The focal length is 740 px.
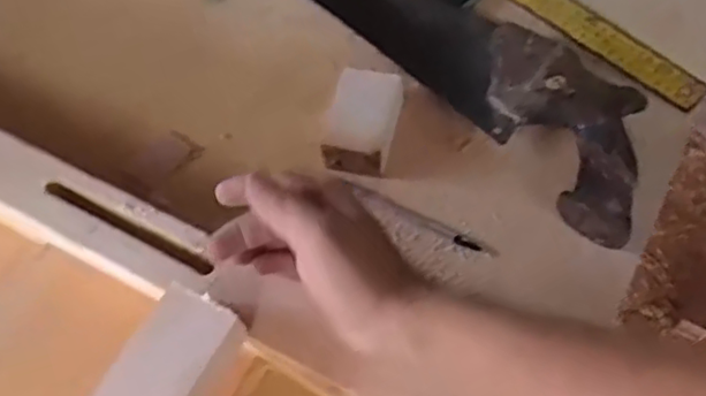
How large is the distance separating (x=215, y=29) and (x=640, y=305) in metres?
1.034

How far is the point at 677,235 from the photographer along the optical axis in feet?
4.726

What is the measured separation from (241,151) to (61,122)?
18.0 cm

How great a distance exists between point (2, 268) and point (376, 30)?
0.376 m

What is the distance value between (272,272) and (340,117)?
0.175 meters

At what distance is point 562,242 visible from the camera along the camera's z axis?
1.852 ft

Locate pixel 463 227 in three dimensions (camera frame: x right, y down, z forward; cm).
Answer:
(8.8, 2.3, 58.7)

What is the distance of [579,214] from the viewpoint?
55.3 centimetres

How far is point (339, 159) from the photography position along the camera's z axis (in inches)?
23.88

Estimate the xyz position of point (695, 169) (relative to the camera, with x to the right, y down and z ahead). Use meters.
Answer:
(0.684, -0.056, 1.475)

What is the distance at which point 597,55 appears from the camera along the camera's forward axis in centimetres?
66.1

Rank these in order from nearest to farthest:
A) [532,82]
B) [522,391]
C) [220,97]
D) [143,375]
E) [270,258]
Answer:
[522,391] → [143,375] → [270,258] → [532,82] → [220,97]

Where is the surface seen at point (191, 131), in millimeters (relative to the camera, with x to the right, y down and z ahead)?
(-143, -59, 655)

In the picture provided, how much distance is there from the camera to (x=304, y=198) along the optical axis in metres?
0.429

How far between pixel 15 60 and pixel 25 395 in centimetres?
34.4

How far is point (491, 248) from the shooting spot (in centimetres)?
57.7

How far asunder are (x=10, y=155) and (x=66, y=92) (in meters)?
0.145

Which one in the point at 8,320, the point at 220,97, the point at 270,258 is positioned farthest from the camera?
the point at 220,97

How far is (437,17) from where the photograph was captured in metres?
0.668

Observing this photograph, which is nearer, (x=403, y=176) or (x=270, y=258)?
(x=270, y=258)

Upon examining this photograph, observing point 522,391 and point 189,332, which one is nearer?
point 522,391

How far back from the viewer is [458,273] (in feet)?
1.880

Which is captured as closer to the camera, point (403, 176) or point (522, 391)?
point (522, 391)
